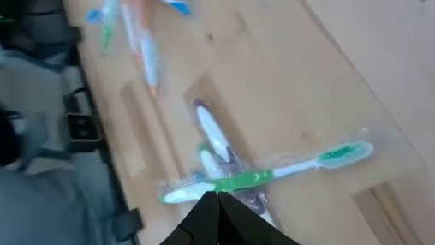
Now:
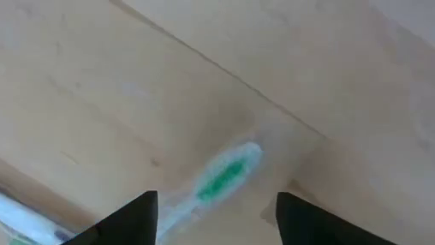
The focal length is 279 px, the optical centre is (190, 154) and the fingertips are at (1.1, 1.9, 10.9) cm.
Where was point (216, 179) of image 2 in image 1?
[334, 154]
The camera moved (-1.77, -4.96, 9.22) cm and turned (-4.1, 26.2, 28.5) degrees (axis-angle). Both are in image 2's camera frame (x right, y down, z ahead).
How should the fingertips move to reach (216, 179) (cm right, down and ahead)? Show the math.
Same point in image 1: (334, 154)
Lens distortion: small
Corrected for the turn = (334, 154) rotated by (4.1, -26.2, -28.5) degrees = (181, 103)
Parallax in y = 103 − 179 = -76 px
Pixels from centre = 103 − 154 = -51 px
Depth = (focal length × move down − pixels from centre × move ahead) ÷ parallax = (279 × (-4.96) − (-51) × 9.22) ÷ (-76) = (-1383.84 − (-470.22)) ÷ (-76) = -913.62 ÷ (-76) = 12.0 cm
Right of the camera = (x − centre x) × depth ÷ focal length = (216 − 190) × 12.0 ÷ 279 = 1.1 cm
Down from the camera = (y − centre y) × depth ÷ focal length = (179 − 154) × 12.0 ÷ 279 = 1.1 cm
From the fingertips = (right, down, depth) − fingertips = (1.1, 1.1, 12.0) − (1.1, 1.9, 10.9) = (0.0, -0.8, 1.1) cm
Between the fingers? maybe
